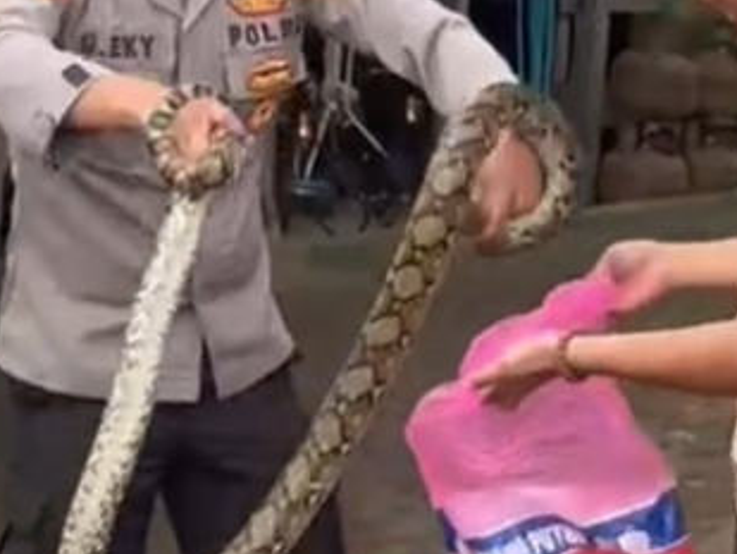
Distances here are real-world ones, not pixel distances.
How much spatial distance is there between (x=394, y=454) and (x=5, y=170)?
4.72 feet

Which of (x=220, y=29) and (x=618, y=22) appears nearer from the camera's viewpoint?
(x=220, y=29)

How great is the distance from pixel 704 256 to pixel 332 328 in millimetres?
4673

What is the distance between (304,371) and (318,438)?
4116 millimetres

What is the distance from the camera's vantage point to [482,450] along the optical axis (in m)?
4.24

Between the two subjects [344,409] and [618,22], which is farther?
[618,22]

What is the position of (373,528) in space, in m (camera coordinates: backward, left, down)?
(-6.88, -0.01, 0.61)

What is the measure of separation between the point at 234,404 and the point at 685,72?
649 cm

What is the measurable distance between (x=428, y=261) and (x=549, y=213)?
19cm

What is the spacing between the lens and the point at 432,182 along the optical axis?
390 centimetres

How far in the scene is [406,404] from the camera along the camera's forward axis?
7.97 metres

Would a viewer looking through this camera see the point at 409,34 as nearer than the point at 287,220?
Yes

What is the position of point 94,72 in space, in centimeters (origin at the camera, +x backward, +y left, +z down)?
(-387, 37, -28)

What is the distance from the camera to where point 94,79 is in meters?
3.84

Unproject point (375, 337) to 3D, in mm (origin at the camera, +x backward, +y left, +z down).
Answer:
(-4051, -10, 87)

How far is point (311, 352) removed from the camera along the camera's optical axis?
27.6 feet

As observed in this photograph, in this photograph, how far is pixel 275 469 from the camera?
14.2 ft

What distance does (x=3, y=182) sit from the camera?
26.7 ft

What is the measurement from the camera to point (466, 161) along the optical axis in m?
3.89

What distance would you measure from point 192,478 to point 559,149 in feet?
2.59

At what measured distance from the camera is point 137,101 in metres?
3.77
